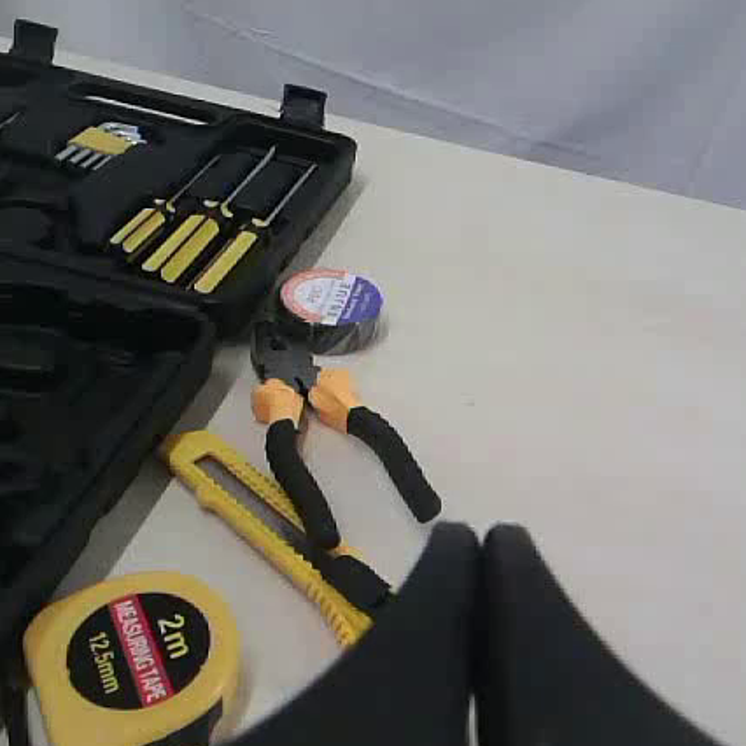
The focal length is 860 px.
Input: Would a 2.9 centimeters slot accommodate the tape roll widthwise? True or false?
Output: false
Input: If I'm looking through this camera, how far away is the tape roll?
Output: 42.7 centimeters
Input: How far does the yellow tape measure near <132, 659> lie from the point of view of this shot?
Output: 26.3 centimeters
